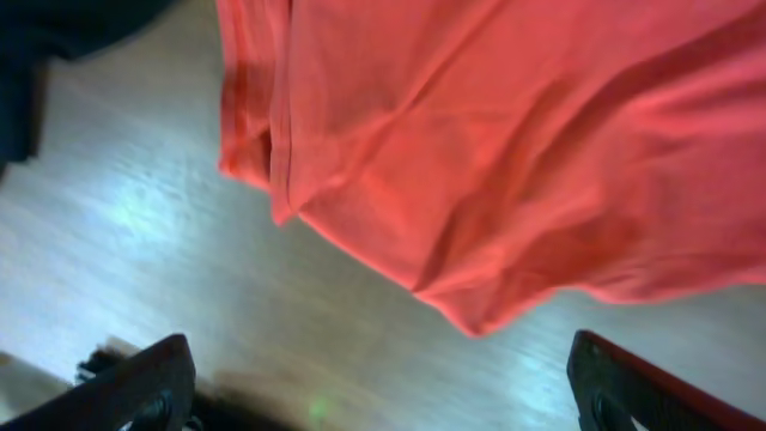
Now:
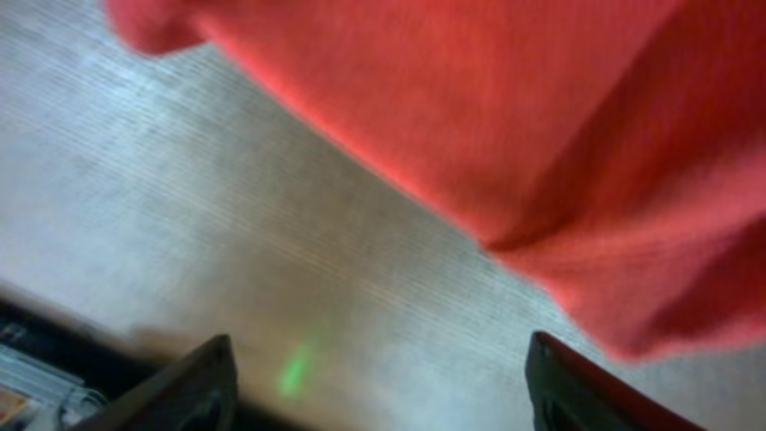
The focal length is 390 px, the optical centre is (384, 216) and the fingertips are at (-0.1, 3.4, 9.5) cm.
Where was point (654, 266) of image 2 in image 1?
[473, 291]
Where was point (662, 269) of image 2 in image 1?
[477, 293]
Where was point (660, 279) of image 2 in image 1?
[478, 298]
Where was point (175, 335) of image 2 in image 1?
[246, 374]
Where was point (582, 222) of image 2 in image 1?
[441, 274]
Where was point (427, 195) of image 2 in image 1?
[385, 270]
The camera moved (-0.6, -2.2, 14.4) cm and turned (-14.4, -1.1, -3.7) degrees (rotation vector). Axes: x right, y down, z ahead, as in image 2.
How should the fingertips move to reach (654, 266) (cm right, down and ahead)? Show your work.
In image 1: (473, 291)
Lens distortion: small
Without the rotation = (473, 291) rotated by (14.4, 1.1, 3.7) degrees = (477, 198)
Shift in x = 477 - 654 = -177 px
Pixels from centre = 477 - 384 = 93 px
Depth = (focal length × move right - pixels from centre × move ahead) / shift = (390 × (-0.6) - 93 × 14.4) / (-177) = (-234 - 1339.2) / (-177) = -1573.2 / (-177) = 8.9 cm
Right of the camera = (x - centre x) × depth / focal length = (654 - 384) × 8.9 / 390 = 6.2 cm
Down from the camera = (y - centre y) × depth / focal length = (266 - 216) × 8.9 / 390 = 1.1 cm
From the fingertips = (right, down, depth) - fingertips = (6.2, 1.1, 8.9) - (-0.1, 3.4, 9.5) = (6.3, -2.3, -0.6) cm
Is that point where the fingertips would close? no
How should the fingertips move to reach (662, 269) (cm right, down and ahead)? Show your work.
In image 1: (477, 293)
Lens distortion: small
Without the rotation = (477, 293) rotated by (14.4, 1.1, 3.7) degrees = (481, 200)
Shift in x = 481 - 662 = -181 px
Pixels from centre = 481 - 384 = 97 px
Depth = (focal length × move right - pixels from centre × move ahead) / shift = (390 × (-0.6) - 97 × 14.4) / (-181) = (-234 - 1396.8) / (-181) = -1630.8 / (-181) = 9.0 cm
Right of the camera = (x - centre x) × depth / focal length = (662 - 384) × 9.0 / 390 = 6.4 cm
Down from the camera = (y - centre y) × depth / focal length = (269 - 216) × 9.0 / 390 = 1.2 cm
From the fingertips = (right, down, depth) - fingertips = (6.4, 1.2, 9.0) - (-0.1, 3.4, 9.5) = (6.5, -2.2, -0.5) cm
Is that point where the fingertips would close? no
